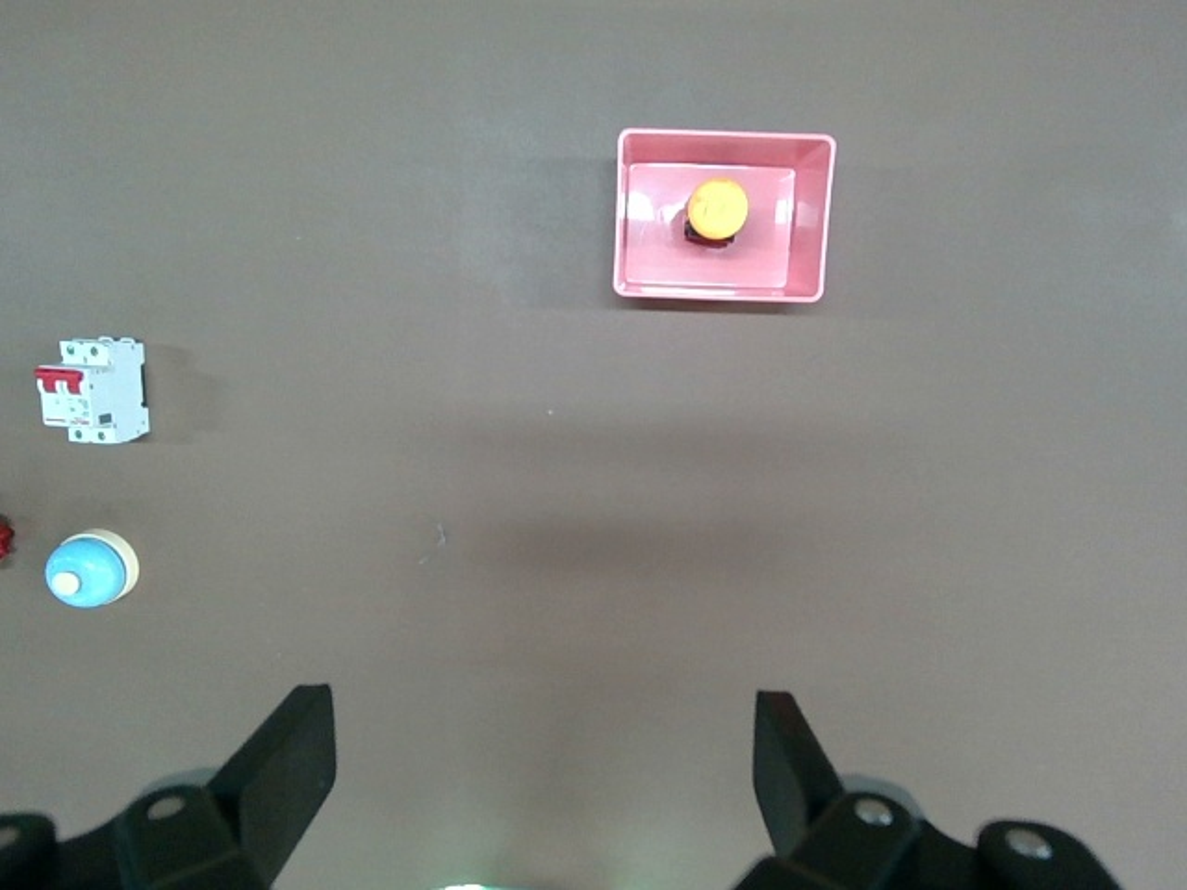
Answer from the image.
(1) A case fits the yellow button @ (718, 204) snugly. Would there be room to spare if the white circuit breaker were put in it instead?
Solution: no
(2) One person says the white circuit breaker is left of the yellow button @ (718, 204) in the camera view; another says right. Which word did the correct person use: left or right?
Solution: left
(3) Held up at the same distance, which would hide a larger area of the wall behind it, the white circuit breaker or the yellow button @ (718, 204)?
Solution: the white circuit breaker
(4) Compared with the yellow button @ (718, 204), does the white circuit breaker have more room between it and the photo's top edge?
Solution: yes
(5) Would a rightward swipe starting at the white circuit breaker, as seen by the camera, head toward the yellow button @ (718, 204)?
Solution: yes
